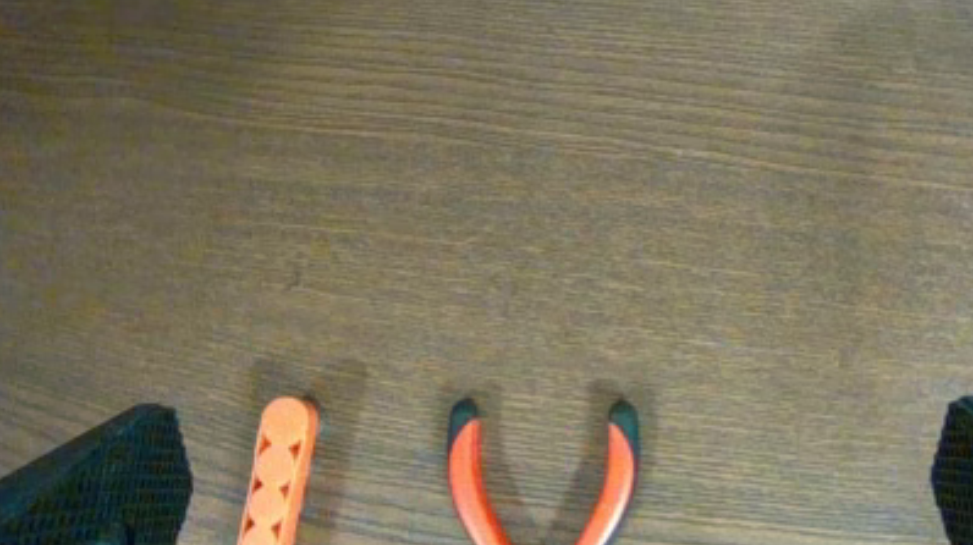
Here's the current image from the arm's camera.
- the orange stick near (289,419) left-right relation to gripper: left
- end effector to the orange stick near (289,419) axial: 15.8 cm
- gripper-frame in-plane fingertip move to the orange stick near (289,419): 10.7 cm left / 15.0 cm down
